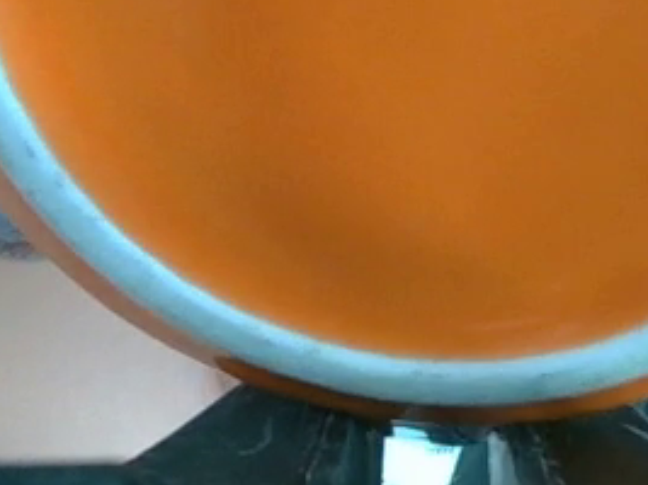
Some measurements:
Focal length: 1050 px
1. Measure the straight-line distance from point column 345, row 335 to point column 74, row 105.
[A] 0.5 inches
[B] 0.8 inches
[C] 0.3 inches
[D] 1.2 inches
[D] 1.2 inches
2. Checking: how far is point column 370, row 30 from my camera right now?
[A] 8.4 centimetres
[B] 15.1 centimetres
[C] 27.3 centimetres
[A] 8.4 centimetres
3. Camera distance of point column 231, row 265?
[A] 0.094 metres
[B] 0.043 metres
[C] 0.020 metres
[A] 0.094 metres
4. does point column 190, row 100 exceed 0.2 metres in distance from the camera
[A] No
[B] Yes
[A] No
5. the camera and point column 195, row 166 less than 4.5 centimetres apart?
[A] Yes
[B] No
[B] No
